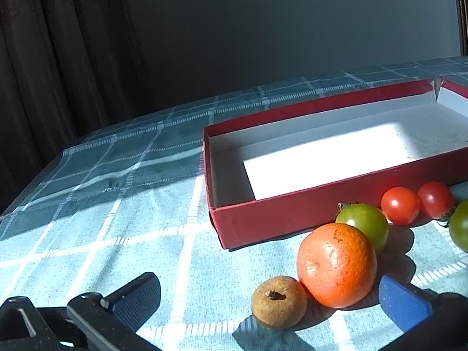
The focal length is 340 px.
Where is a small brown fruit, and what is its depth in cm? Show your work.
Pixel: (278, 302)
Edges: (256, 318), (303, 288)
Size in the image = √((303 − 256)² + (318 − 288)²) = 56 px
Physical size ≈ 2.8 cm
Distance = focal length × physical size / size in the image = 340 × 2.8 / 56 = 17.0 cm
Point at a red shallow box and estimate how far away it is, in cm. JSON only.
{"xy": [302, 206], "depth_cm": 22.1}
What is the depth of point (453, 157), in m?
0.23
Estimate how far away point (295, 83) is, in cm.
63.5
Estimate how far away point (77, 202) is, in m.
0.34
